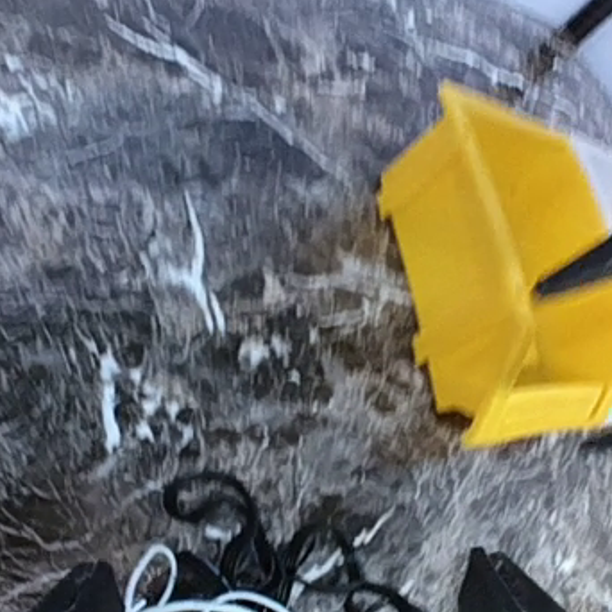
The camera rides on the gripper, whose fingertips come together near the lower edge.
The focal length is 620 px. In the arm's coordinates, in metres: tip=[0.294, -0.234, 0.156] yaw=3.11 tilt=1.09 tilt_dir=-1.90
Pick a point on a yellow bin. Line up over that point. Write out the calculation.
Yellow bin: pixel (491, 203)
Going straight down, the gripper lands at: (104, 607)
Error right in the image ≈ 0.138 m
Error up in the image ≈ 0.173 m
Image right, in the arm's axes = (cos(yaw), sin(yaw)) = (cos(3.11), sin(3.11)) = (-1.000, 0.032)
Image up, in the arm's axes = (-sin(yaw), cos(yaw)) = (-0.032, -1.000)
Move = error right × image right + error up × image up = 0.138 × (-1.000, 0.032) + 0.173 × (-0.032, -1.000) = (-0.144, -0.169) m
Target = tip + move = (0.294, -0.234) + (-0.144, -0.169) = (0.150, -0.403) m
Length of the move = √((-0.144)² + (-0.169)²) = 0.222 m
Lined up before the move (within 0.02 m)? 0.222 ≥ 0.02, so no
